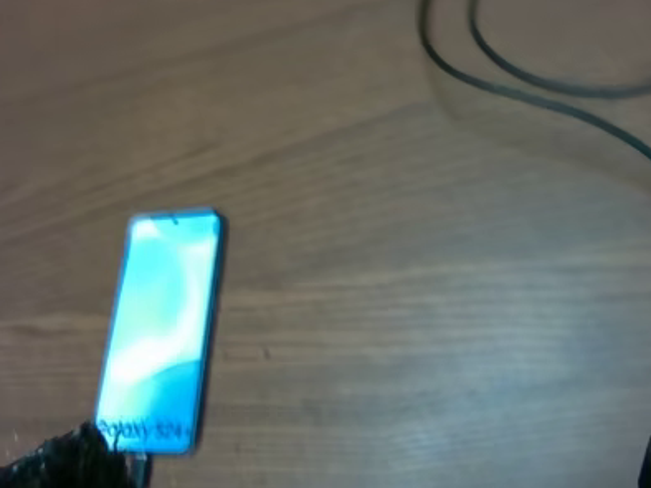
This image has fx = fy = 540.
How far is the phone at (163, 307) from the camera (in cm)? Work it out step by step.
True size ≈ 16.0 cm
Edges: (142, 452), (178, 211)
Size in the image = √((178 − 142)² + (452 − 211)²) = 244 px
Depth = focal length × true size ÷ size in the image = 540 × 16.0 ÷ 244 = 35.4 cm
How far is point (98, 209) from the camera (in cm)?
41.0
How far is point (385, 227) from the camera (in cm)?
34.4
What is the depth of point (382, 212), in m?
0.347
